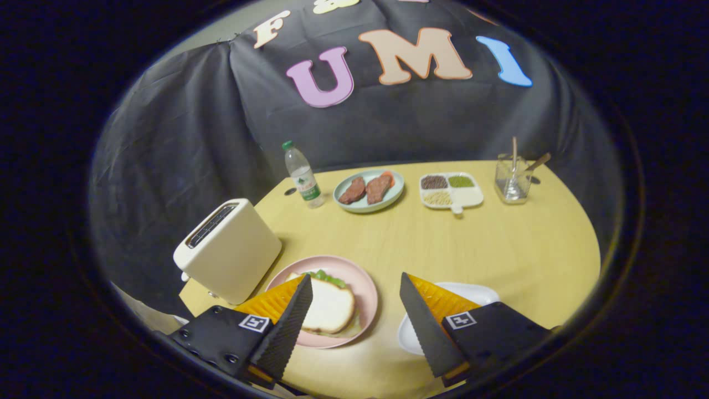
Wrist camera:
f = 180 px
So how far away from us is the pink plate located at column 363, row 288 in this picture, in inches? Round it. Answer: 11 in
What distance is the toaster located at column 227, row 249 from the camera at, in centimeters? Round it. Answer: 26 cm
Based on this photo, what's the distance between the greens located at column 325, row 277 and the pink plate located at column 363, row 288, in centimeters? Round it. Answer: 7 cm
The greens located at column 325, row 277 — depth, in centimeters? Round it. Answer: 30 cm
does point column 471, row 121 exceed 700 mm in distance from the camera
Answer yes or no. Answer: no
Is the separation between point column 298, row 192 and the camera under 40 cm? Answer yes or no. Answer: no
